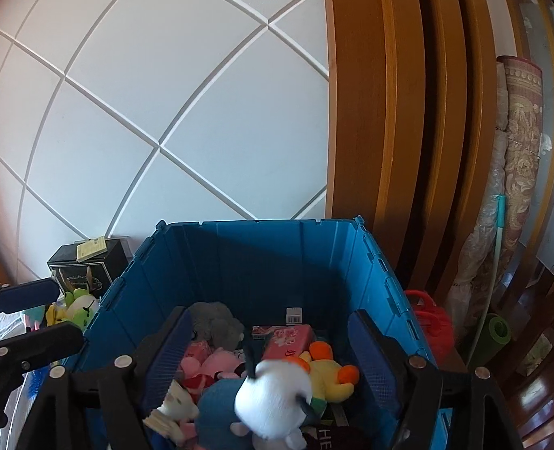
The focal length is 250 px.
Q: Tell me by how much the point at (362, 125) is farther from the camera than the point at (347, 55). [millimeters] Just the number.
A: 76
Q: Estimate how far the point at (347, 55) lies from the point at (76, 294) in the physical scene. [millimeters] Just the number.
A: 935
Q: What's the camera's distance to the point at (183, 191)? [millimeters] Just the number.
A: 650
Q: Tell me the distance from the viewpoint to the point at (93, 300). [millimeters] Just the number.
A: 549
Q: For the log: distance between the point at (183, 191) and the point at (362, 125)? [millimeters] Just the number.
A: 485
Q: how far is it the point at (419, 201) to the point at (62, 220)
[millimeters] Just the number.
A: 1121
